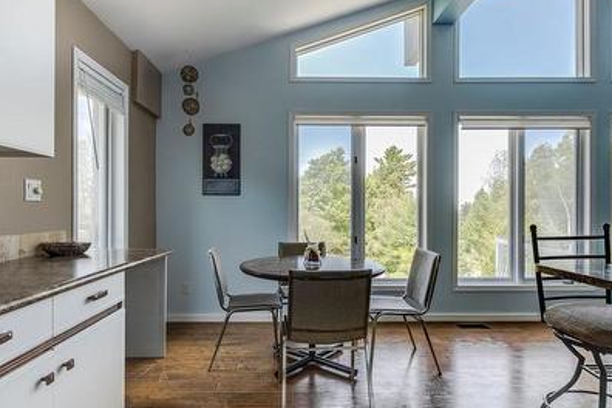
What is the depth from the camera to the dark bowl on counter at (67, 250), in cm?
220.5
